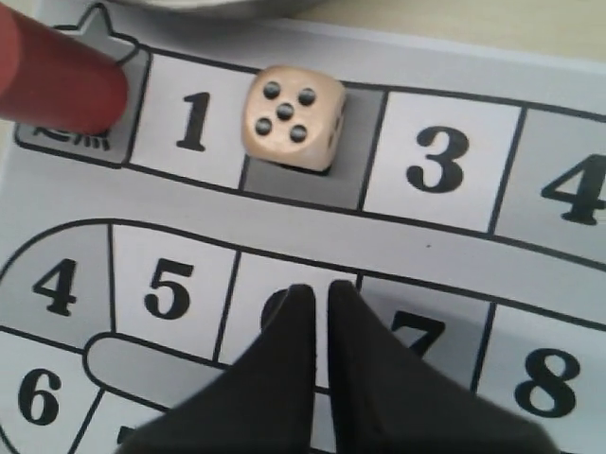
Between the die near <293, 115> and pixel <20, 386>, the lens is nearest to the die near <293, 115>.
Between pixel <204, 170> and pixel <380, 375>, the lens is nearest to pixel <380, 375>.
The depth of pixel <530, 177> is 15.7 centimeters.
The camera sees pixel <431, 59> at a depth of 16.3 centimeters.
